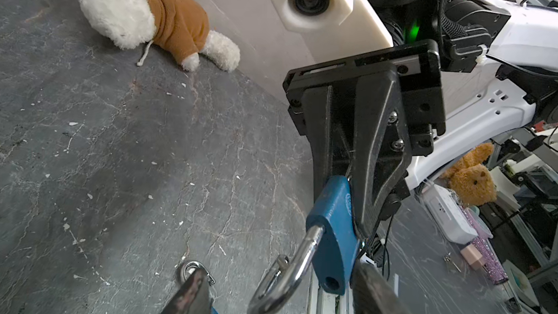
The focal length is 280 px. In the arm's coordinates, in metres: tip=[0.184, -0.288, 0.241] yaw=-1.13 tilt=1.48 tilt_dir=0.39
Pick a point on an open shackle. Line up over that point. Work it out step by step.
Open shackle: at (298, 263)
Going straight down, the gripper lands at: (281, 288)
Offset right in the image ≈ 0.005 m
Offset up in the image ≈ 0.009 m
Image right, in the arm's axes = (cos(yaw), sin(yaw)) = (cos(-1.13), sin(-1.13)) = (0.427, -0.904)
Image up, in the arm's axes = (-sin(yaw), cos(yaw)) = (0.904, 0.427)
Move = offset right × image right + offset up × image up = 0.005 × (0.427, -0.904) + 0.009 × (0.904, 0.427) = (0.010, -0.001) m
Target = tip + move = (0.184, -0.288) + (0.010, -0.001) = (0.194, -0.289) m
Distance to move = √(0.010² + (-0.001)²) = 0.010 m
Lined up to begin with (within 0.02 m)? 0.010 < 0.02, so yes
